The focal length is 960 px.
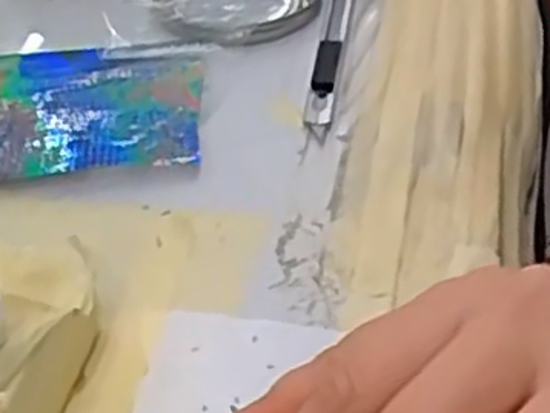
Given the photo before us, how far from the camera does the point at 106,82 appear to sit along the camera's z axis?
411 millimetres

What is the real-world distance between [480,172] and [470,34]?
9.4 centimetres

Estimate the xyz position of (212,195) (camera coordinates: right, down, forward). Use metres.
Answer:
(-0.023, -0.004, 0.352)

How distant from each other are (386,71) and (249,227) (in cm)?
10.7

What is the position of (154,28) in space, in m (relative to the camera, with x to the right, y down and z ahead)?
(-0.054, -0.079, 0.434)

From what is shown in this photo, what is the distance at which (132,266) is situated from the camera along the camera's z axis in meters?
0.325

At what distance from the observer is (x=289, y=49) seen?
0.430 m

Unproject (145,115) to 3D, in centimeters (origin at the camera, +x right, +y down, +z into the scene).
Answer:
(-5.1, -3.6, 38.2)

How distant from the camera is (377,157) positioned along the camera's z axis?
36.2cm

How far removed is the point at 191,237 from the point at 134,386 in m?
0.069

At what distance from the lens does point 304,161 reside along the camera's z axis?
14.34 inches

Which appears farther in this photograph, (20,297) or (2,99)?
(2,99)

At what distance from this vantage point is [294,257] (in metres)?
0.324

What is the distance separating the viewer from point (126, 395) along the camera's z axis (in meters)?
0.276

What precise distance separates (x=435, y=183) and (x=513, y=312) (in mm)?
150

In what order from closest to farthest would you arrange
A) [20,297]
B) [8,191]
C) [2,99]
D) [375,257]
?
1. [20,297]
2. [375,257]
3. [8,191]
4. [2,99]

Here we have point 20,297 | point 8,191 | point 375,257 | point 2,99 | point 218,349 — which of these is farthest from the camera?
point 2,99

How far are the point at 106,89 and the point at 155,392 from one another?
167 millimetres

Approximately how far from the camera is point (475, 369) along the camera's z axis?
0.199m

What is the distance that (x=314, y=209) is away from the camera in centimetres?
34.3

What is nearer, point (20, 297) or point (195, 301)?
point (20, 297)

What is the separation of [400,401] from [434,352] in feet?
0.045

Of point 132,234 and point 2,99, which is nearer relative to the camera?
point 132,234
